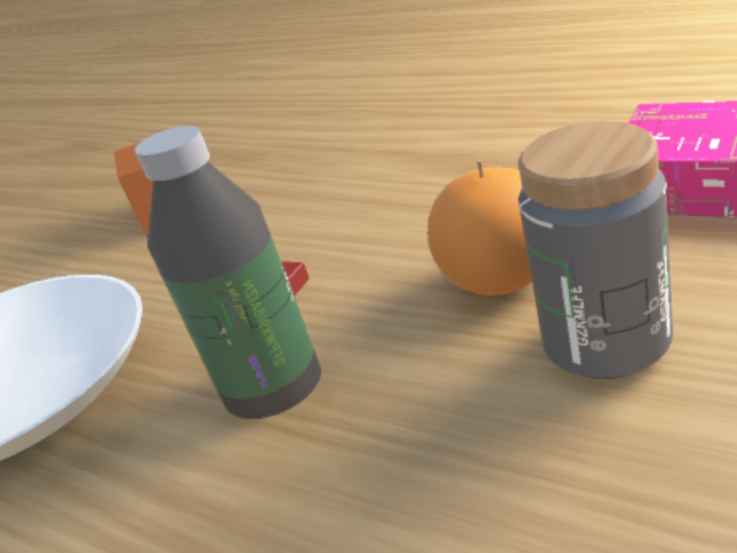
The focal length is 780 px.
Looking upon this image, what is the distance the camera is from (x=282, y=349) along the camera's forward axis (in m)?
0.402

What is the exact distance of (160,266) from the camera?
0.377 m

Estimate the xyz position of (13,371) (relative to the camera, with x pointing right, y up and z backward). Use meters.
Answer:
(-0.225, -0.061, -0.517)

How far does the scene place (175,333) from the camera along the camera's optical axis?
20.21 inches

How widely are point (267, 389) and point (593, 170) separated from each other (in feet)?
0.654

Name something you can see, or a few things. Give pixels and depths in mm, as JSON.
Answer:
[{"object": "bottle", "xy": [226, 278], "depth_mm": 373}, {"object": "jar", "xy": [598, 246], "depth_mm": 325}]

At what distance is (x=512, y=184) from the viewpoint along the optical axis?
1.382ft

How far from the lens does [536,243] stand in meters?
0.345

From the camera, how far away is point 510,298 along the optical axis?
0.449 meters

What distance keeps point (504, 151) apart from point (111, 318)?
0.320 metres

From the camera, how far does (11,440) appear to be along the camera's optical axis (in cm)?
40.1

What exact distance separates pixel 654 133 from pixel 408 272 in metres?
0.184

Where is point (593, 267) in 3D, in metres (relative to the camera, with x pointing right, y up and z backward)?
(0.098, 0.004, -0.332)

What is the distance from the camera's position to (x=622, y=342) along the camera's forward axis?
13.85 inches

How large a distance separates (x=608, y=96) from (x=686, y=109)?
153mm
